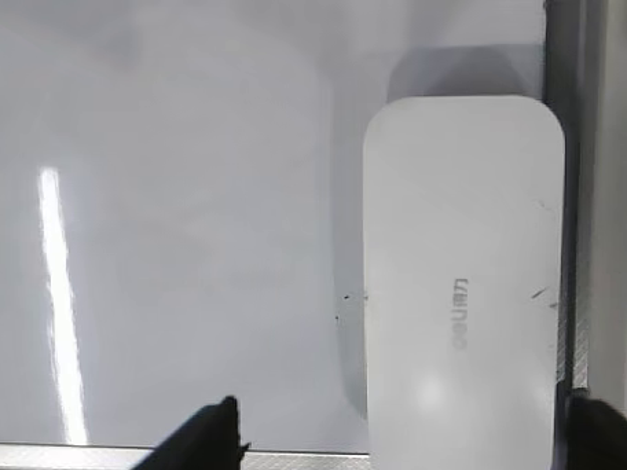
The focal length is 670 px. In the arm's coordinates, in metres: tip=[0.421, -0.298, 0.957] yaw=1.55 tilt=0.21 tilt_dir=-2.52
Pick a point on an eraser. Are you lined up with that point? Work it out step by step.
Eraser: pixel (464, 296)
Where the gripper would land: (430, 307)
Offset right in the image ≈ 0.011 m
Offset up in the image ≈ 0.004 m
Image right, in the arm's axes = (cos(yaw), sin(yaw)) = (cos(1.55), sin(1.55)) = (0.021, 1.000)
Image up, in the arm's axes = (-sin(yaw), cos(yaw)) = (-1.000, 0.021)
Move = offset right * image right + offset up * image up = 0.011 * (0.021, 1.000) + 0.004 * (-1.000, 0.021) = (-0.004, 0.011) m
Target = tip + move = (0.421, -0.298) + (-0.004, 0.011) = (0.417, -0.287) m
Distance to move = sqrt((-0.004)^2 + 0.011^2) = 0.012 m
Lined up (within 0.02 m)? 0.012 < 0.02, so yes
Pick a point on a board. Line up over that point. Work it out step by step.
Board: pixel (168, 206)
Where the gripper would land: (430, 307)
Offset right in the image ≈ -0.100 m
Offset up in the image ≈ 0.026 m
Image right, in the arm's axes = (cos(yaw), sin(yaw)) = (cos(1.55), sin(1.55)) = (0.021, 1.000)
Image up, in the arm's axes = (-sin(yaw), cos(yaw)) = (-1.000, 0.021)
Move = offset right * image right + offset up * image up = -0.100 * (0.021, 1.000) + 0.026 * (-1.000, 0.021) = (-0.028, -0.099) m
Target = tip + move = (0.421, -0.298) + (-0.028, -0.099) = (0.393, -0.397) m
Distance to move = sqrt((-0.028)^2 + (-0.099)^2) = 0.103 m
Lined up before the move (within 0.02 m)? 0.103 >= 0.02, so no
